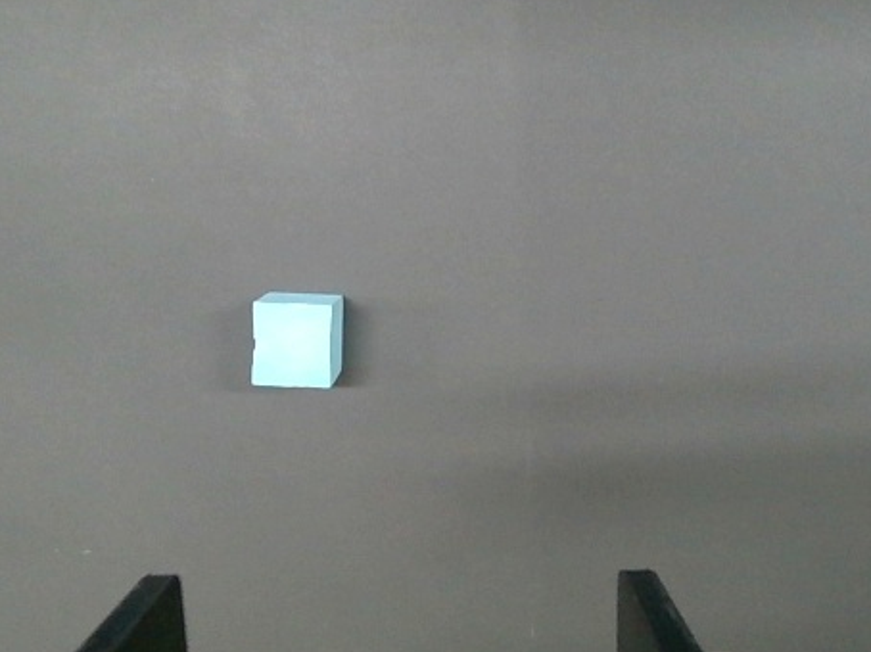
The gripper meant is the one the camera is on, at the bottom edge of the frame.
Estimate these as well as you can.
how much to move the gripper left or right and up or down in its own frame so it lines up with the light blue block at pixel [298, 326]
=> Left 3.9 inches; up 1.5 inches
